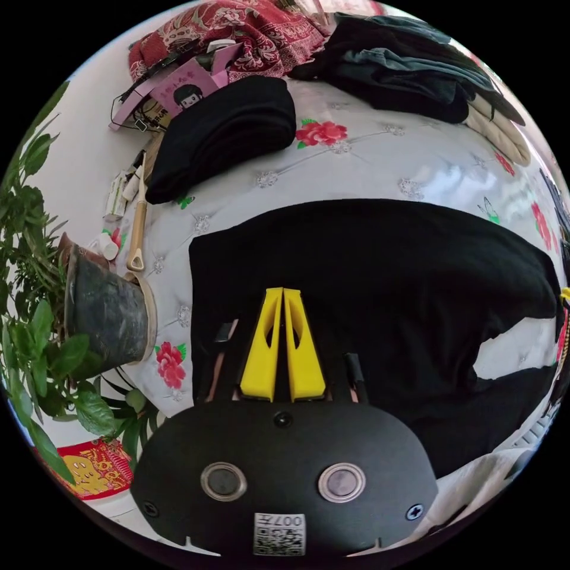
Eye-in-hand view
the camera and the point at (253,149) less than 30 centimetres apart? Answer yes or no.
yes
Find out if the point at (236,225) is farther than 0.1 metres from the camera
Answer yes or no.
yes
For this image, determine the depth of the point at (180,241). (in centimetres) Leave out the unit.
24.4
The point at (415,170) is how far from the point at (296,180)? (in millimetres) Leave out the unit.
171
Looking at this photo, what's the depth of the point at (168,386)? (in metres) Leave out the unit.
0.223
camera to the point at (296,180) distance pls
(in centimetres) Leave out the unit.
19.4
